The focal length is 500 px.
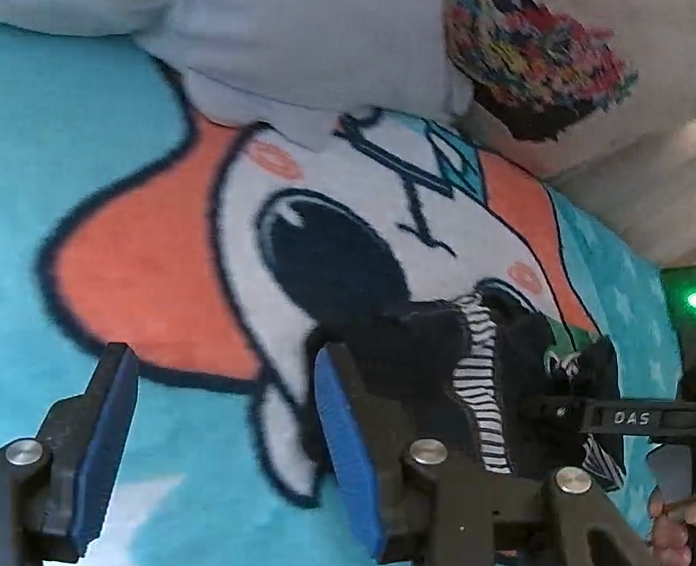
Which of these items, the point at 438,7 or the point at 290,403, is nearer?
the point at 290,403

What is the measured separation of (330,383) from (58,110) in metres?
0.193

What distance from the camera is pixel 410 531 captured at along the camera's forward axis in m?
0.070

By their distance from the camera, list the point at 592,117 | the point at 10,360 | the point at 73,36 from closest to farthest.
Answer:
the point at 10,360, the point at 73,36, the point at 592,117

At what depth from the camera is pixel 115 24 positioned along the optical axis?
0.720ft

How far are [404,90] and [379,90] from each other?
27 mm

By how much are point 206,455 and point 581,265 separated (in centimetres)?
46.1

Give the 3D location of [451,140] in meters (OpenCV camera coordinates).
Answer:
(0.095, -0.121, 0.421)

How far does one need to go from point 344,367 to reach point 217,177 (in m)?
0.172

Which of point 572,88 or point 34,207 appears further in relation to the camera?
point 572,88

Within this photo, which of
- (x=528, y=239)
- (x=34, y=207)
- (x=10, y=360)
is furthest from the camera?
(x=528, y=239)

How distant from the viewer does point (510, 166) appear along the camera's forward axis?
48.2 centimetres

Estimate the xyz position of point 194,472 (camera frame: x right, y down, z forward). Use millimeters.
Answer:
(-57, 77, 183)

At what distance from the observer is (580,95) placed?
342 millimetres

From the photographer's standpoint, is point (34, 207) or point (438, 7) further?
point (438, 7)

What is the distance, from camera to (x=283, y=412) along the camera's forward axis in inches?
8.63

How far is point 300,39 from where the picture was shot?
23.9 centimetres

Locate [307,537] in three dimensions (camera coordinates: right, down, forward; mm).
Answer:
(-12, 113, 202)

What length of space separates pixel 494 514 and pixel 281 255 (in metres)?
0.200

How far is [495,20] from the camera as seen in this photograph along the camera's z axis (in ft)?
0.985

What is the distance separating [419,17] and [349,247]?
0.483 feet

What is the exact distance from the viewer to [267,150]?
0.283 meters

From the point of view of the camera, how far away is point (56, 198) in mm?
185
